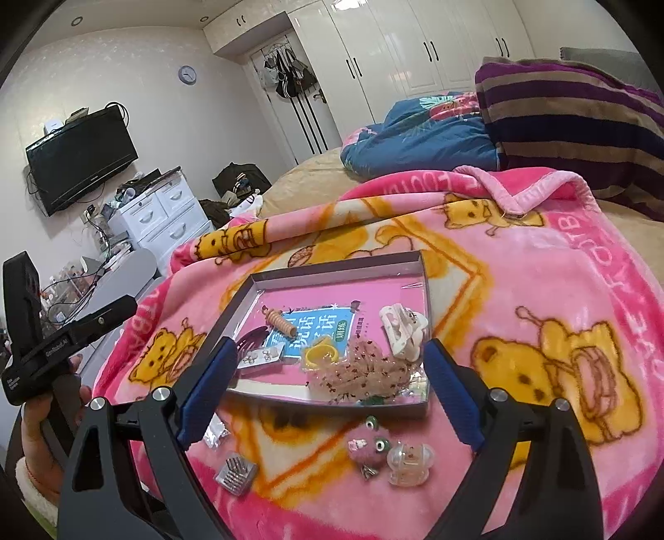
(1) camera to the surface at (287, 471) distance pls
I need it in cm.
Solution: 19.6 cm
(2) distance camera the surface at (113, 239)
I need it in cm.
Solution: 101.0 cm
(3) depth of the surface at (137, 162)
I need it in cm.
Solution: 133.2 cm
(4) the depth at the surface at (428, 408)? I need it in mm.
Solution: 208 mm
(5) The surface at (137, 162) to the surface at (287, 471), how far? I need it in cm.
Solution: 204.9 cm
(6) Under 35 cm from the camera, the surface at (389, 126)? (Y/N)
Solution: N
